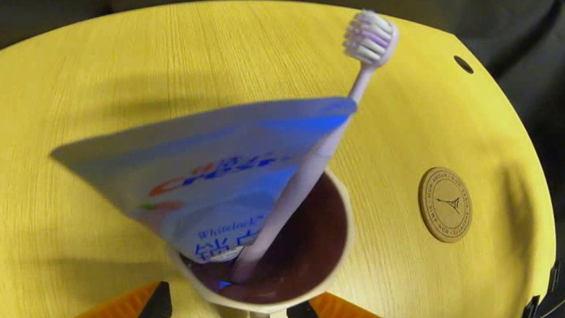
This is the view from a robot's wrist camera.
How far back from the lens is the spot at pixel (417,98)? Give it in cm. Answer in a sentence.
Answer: The depth of the spot at pixel (417,98) is 31.0 cm.
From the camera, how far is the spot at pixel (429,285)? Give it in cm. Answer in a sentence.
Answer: The camera sees the spot at pixel (429,285) at a depth of 20.1 cm.
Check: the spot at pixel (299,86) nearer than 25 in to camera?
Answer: yes
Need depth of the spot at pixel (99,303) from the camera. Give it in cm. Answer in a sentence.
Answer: Along the camera's viewing axis, the spot at pixel (99,303) is 12.6 cm out.
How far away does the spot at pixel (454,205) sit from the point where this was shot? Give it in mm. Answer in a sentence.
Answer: Seen from the camera, the spot at pixel (454,205) lies at a depth of 247 mm.
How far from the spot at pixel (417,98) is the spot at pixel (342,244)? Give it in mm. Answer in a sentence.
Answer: A straight line from the spot at pixel (342,244) to the spot at pixel (417,98) would be 292 mm long.
